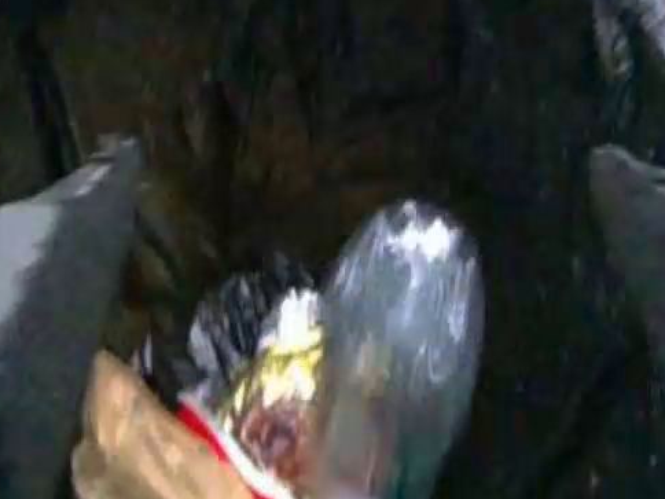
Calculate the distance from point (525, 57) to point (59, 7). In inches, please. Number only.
6

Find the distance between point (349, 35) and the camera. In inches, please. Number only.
10

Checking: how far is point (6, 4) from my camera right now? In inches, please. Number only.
8

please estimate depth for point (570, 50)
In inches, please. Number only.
8

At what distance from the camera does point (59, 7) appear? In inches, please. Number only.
8

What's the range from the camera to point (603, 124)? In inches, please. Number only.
8

